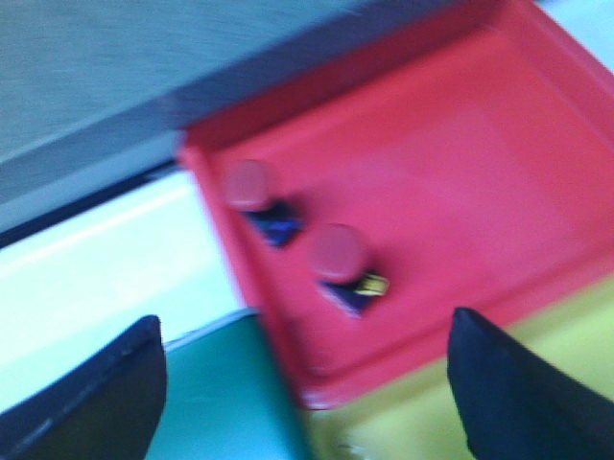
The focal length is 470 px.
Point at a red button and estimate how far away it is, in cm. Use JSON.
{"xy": [340, 249], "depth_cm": 28.1}
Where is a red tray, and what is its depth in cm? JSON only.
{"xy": [465, 155], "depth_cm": 38.0}
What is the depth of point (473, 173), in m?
0.372
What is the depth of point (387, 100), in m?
0.418
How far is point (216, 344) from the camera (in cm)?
27.6
